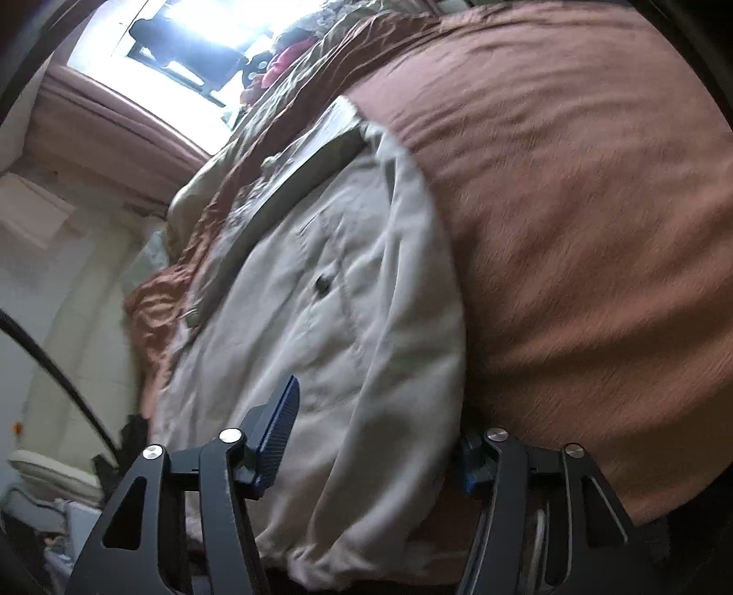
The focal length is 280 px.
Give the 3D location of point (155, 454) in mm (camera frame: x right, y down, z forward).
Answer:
(-65, 47, 63)

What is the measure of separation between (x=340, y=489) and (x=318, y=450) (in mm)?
40

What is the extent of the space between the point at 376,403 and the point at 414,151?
0.207 m

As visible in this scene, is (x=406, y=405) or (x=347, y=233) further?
(x=347, y=233)

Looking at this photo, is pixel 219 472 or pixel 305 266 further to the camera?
pixel 305 266

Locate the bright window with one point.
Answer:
[217,17]

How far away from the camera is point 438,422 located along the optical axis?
9.1cm

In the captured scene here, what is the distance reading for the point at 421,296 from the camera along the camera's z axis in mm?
111

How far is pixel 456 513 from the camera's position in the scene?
83mm

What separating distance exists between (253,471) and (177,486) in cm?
2.8

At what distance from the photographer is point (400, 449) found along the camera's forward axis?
0.305ft

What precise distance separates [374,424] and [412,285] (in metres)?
0.055

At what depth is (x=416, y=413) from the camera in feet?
0.312

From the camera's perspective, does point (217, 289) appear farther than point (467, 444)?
Yes

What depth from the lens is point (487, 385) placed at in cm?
10.2

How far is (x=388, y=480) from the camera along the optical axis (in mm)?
90

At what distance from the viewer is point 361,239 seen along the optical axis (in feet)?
0.604

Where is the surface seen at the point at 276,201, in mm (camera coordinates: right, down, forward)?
(-96, -114, 293)
